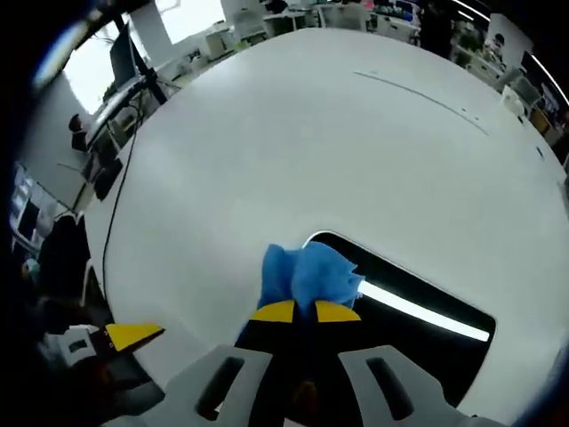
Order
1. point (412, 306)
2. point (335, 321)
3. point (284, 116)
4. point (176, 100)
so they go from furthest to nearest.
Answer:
1. point (176, 100)
2. point (284, 116)
3. point (412, 306)
4. point (335, 321)

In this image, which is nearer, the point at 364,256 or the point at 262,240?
the point at 364,256

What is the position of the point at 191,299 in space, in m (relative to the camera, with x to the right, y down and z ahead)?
(-0.098, 0.077, 0.143)

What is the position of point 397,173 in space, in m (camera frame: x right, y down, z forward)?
(0.105, -0.044, 0.169)

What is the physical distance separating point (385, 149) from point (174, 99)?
0.513 m

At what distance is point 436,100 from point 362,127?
21.7 centimetres

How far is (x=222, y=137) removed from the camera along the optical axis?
0.740 feet

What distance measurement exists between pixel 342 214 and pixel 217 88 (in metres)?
0.381

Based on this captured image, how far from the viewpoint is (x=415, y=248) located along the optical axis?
13.8cm

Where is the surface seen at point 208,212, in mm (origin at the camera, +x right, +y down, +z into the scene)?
(-90, -5, 179)

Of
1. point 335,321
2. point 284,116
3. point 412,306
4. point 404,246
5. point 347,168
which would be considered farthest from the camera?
point 284,116

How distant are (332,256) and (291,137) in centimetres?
15.0

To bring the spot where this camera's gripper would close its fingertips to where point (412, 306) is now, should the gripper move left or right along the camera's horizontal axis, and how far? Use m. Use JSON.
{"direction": "right", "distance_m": 0.080}

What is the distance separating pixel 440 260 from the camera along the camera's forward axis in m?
0.129

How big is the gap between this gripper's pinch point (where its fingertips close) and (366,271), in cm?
4.5

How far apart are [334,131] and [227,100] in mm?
214

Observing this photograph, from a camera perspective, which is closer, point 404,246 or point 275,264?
point 275,264

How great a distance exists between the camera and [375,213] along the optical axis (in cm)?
15.6

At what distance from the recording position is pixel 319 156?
0.620 ft

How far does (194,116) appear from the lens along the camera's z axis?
270 millimetres

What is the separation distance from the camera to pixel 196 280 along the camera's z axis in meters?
0.150

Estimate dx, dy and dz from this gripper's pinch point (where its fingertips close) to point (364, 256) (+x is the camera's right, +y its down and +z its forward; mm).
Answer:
(42, -24, 10)

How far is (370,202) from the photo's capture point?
16.1cm

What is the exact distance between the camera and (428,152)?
177 millimetres

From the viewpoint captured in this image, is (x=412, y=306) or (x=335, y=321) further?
(x=412, y=306)

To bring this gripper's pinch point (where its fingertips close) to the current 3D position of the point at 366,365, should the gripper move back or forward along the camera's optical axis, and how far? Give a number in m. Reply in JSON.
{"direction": "back", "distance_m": 0.079}

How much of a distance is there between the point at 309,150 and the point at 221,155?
0.108 meters
